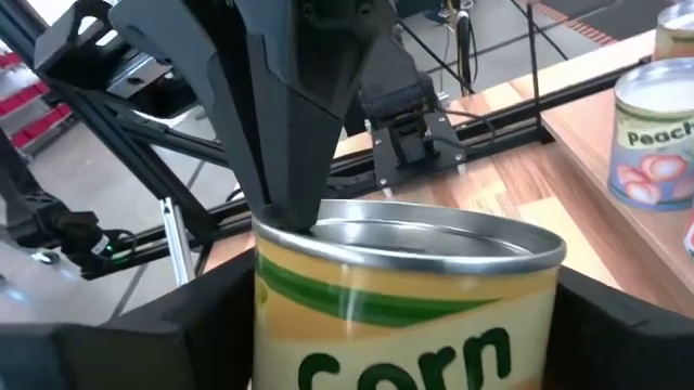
How far back from the lens is the peach can near (x=656, y=142), in inches? 10.0
In this image, is pixel (x=601, y=138) over 28 inches away from the camera? Yes or no? No
How far from the camera would you say pixel (x=630, y=319) is, in inches? 2.4
Which has the lower depth value, pixel (x=129, y=134) or pixel (x=121, y=220)? pixel (x=129, y=134)
Compute the depth of pixel (x=116, y=168) in camera coordinates. Measure in inches. 125.4
